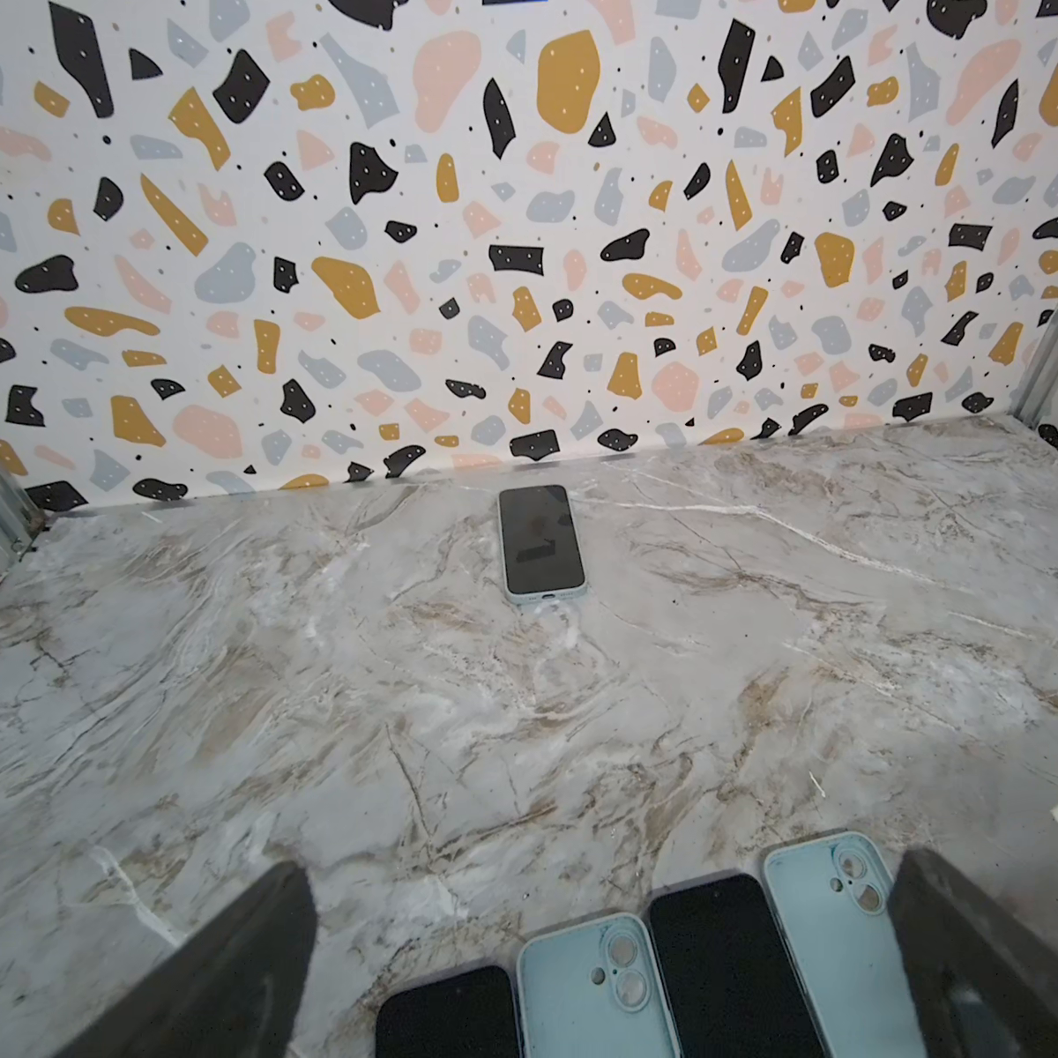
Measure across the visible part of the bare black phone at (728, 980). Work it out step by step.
True span ≈ 7.0 cm
Opposite edges: (668, 998), (790, 962)
Span in pixels = √((790 − 668)² + (998 − 962)²) = 127 px
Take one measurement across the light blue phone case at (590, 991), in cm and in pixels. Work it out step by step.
True span ≈ 7.6 cm
Opposite edges: (520, 1001), (661, 983)
Span in pixels = √((661 − 520)² + (1001 − 983)²) = 142 px
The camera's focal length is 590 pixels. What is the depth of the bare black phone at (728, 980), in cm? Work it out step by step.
Depth = focal length × true span ÷ span in pixels = 590 × 7.0 ÷ 127 = 32.5 cm
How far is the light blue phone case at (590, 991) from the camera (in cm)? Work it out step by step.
Depth = focal length × true span ÷ span in pixels = 590 × 7.6 ÷ 142 = 31.6 cm
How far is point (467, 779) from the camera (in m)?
0.41
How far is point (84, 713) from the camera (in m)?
0.43
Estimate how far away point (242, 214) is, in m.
0.50
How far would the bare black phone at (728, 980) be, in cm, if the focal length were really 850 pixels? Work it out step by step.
Depth = focal length × true span ÷ span in pixels = 850 × 7.0 ÷ 127 = 46.9 cm
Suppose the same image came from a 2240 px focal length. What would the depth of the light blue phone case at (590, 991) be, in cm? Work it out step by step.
Depth = focal length × true span ÷ span in pixels = 2240 × 7.6 ÷ 142 = 119.9 cm
